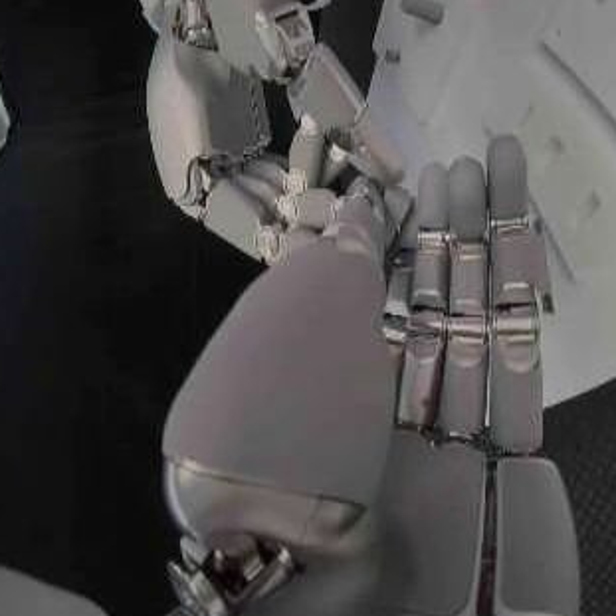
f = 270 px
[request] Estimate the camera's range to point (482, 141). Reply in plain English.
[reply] It's 17 cm away.
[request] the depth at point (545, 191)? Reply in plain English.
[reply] It's about 12 cm away.
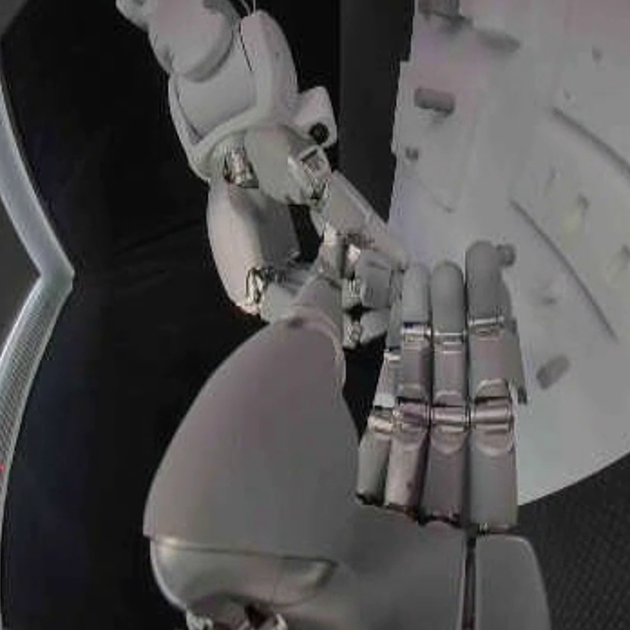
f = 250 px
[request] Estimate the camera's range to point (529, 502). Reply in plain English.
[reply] It's 14 cm away.
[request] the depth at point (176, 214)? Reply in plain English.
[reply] It's about 137 cm away.
